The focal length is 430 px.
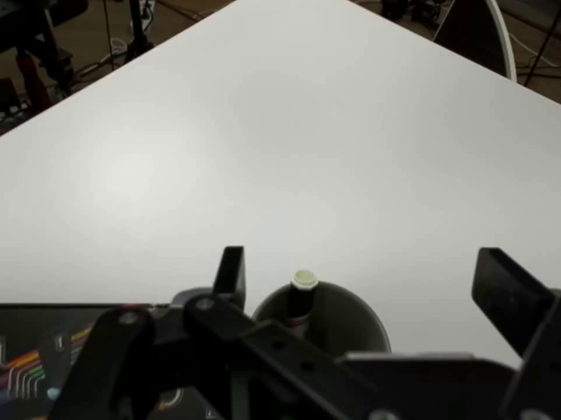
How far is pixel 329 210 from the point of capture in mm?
454

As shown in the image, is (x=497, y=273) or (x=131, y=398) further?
(x=497, y=273)

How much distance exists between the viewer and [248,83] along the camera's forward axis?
0.553 meters

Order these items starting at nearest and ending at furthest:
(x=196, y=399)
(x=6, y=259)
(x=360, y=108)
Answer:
(x=196, y=399)
(x=6, y=259)
(x=360, y=108)

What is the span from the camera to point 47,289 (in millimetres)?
358

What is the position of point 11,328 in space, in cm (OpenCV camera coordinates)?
(-19.1, 8.4, 30.6)

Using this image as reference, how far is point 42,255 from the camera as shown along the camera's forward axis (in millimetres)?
374

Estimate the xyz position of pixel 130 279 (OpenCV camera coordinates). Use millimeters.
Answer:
(-131, 61, 375)

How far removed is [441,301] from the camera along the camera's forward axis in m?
0.414

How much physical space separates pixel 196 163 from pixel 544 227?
0.400 m

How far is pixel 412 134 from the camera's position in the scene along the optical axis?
1.797 feet

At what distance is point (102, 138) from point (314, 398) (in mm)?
448

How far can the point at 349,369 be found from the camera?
83mm

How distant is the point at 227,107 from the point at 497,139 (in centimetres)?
35.7

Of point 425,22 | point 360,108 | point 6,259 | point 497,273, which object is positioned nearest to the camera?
point 497,273

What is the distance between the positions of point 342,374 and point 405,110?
54.2 cm

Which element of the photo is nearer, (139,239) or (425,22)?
(139,239)

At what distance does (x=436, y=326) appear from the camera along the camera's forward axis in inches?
15.64

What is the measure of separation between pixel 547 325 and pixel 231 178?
0.381 meters

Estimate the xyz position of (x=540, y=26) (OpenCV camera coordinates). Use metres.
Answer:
(1.382, -0.977, 2.279)

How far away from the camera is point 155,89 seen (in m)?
0.517

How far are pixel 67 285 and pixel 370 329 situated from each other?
257mm
